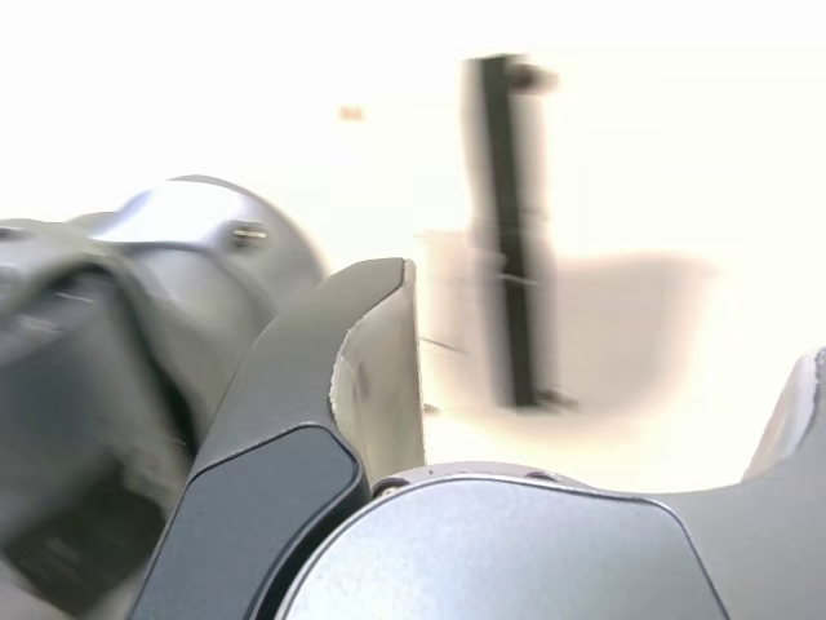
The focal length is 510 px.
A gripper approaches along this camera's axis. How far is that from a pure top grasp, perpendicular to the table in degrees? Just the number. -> 32
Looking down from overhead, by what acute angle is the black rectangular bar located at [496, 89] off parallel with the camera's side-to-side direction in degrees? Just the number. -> 80
